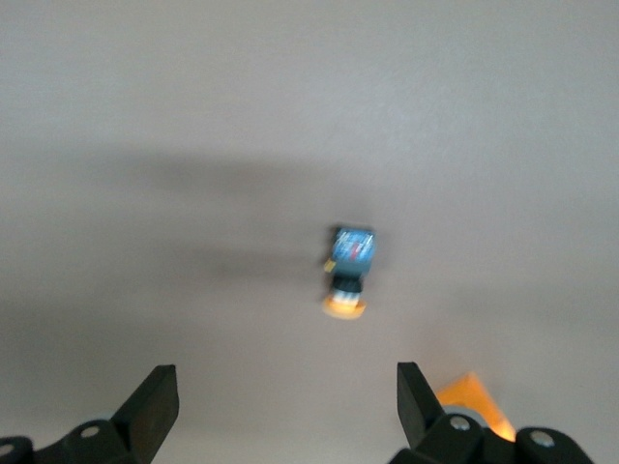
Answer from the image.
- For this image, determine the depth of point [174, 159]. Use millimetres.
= 334
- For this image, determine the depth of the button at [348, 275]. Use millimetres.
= 338
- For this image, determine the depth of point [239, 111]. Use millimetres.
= 324
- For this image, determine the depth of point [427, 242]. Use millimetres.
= 352
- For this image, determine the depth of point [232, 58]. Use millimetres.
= 314
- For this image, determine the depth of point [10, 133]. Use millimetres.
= 328
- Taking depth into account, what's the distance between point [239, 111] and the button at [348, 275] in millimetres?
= 174
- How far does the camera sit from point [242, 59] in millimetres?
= 314
